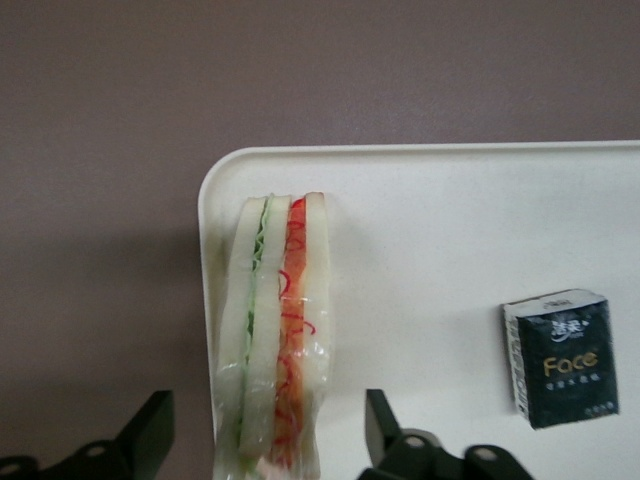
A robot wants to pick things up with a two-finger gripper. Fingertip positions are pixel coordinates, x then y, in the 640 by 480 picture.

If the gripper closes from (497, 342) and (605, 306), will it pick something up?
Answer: Yes

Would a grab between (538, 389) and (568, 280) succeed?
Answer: No

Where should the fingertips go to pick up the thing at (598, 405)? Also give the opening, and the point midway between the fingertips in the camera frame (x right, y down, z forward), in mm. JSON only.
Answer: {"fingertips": [[495, 365], [614, 341]], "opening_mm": 78, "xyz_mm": [149, 69, 247]}

